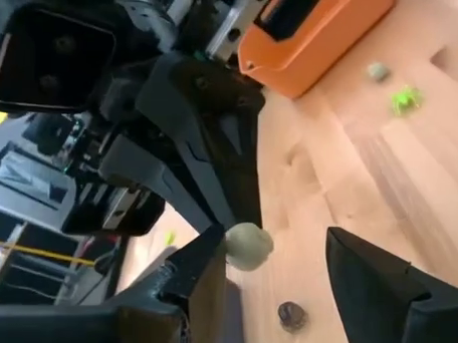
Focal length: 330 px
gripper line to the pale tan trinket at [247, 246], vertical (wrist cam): down: 0.6cm
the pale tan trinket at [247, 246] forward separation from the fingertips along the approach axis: 0.7cm
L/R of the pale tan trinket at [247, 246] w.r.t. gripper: left
